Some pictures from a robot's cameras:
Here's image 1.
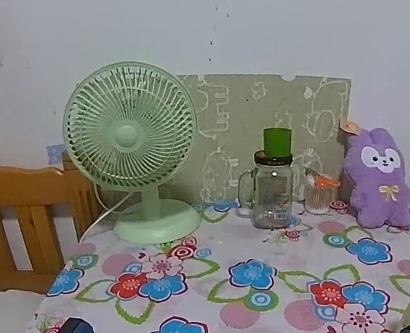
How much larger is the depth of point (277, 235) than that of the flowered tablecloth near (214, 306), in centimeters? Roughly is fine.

18

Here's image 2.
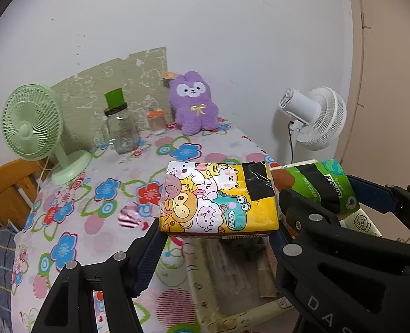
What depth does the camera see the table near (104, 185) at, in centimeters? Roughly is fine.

39

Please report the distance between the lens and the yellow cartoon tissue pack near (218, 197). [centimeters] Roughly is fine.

11

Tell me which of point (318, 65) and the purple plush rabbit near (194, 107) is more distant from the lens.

point (318, 65)

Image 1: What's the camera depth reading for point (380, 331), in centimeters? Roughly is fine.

38

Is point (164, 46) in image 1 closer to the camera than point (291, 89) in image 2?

Nope

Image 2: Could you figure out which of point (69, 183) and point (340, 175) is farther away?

point (69, 183)

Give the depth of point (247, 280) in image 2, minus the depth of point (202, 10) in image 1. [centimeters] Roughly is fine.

-52

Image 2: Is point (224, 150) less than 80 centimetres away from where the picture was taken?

Yep

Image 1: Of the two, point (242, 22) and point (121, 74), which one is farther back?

point (242, 22)

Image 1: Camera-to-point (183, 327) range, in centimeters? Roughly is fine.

42

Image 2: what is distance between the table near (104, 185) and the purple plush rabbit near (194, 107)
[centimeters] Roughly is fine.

33

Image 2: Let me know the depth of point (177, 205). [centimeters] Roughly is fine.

11

